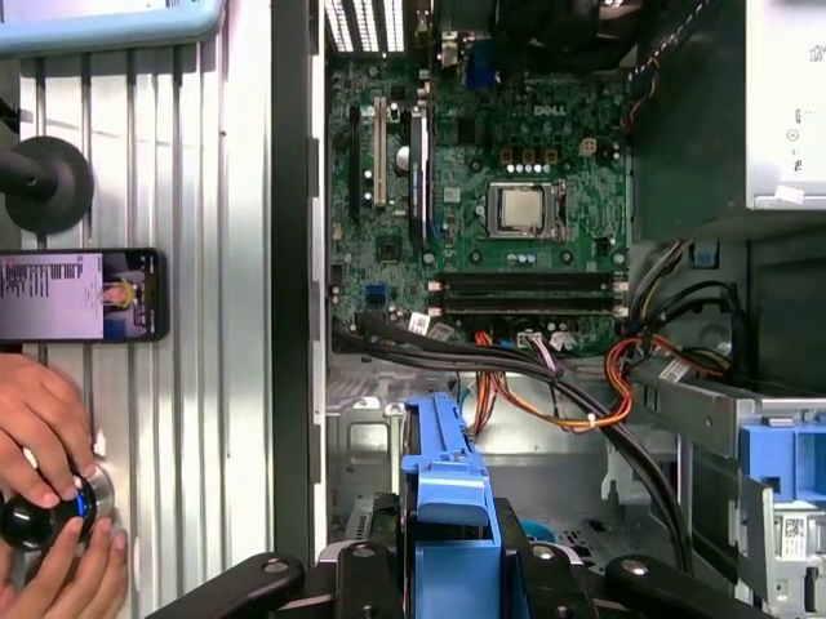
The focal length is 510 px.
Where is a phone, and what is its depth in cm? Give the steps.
Location: (61, 295)
Edges: (84, 250), (84, 341)
Size in the image = 341 - 250 = 91 px
True size ≈ 7.6 cm
Distance from the camera = focal length * true size / size in the image = 510 * 7.6 / 91 = 42.6 cm
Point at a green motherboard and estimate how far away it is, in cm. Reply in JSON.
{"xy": [543, 136], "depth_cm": 41.8}
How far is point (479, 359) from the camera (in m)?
0.352
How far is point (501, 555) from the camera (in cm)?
11.9
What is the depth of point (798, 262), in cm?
37.2
